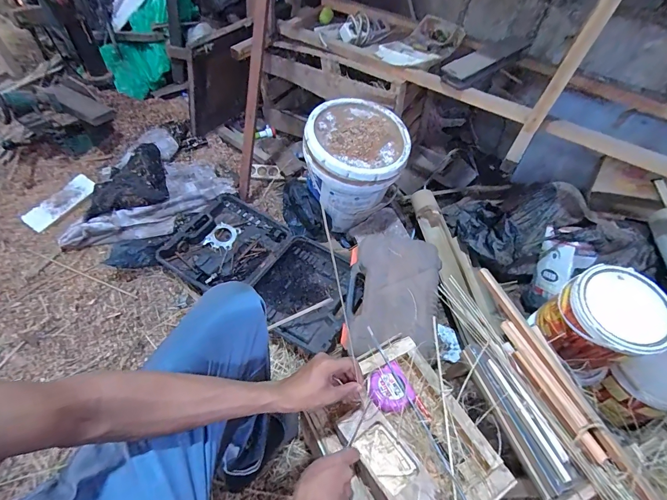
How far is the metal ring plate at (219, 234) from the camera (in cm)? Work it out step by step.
Endpoints: (228, 224), (214, 248)
Real size ≈ 9.0 cm
Apparent size = sqrt((228 - 214)^2 + (248 - 224)^2) = 28 px
Focal length ≈ 340 px
Depth = focal length * real size / apparent size = 340 * 9.0 / 28 = 109.3 cm
